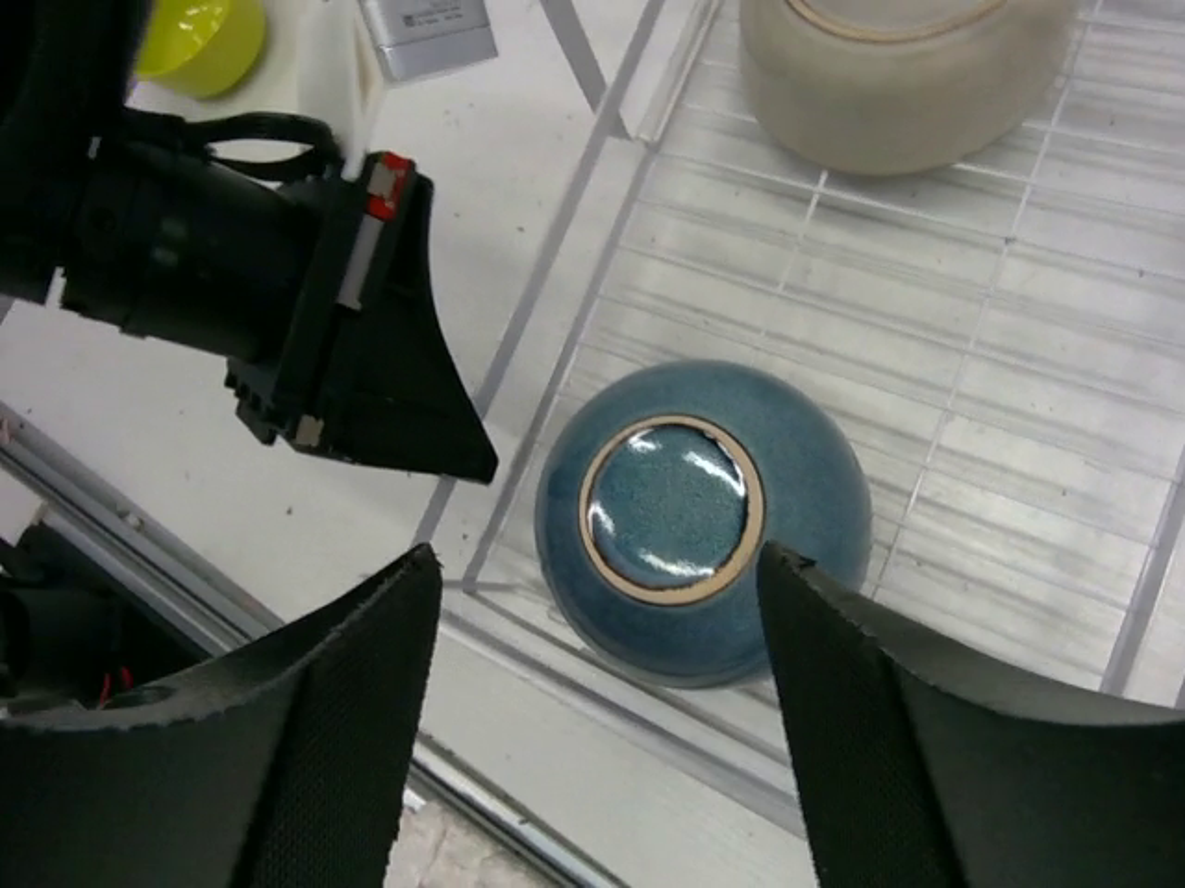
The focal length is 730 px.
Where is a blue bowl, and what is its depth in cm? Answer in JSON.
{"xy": [697, 461], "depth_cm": 25.5}
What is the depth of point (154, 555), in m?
0.461
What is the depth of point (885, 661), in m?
0.086
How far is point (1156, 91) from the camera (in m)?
0.332
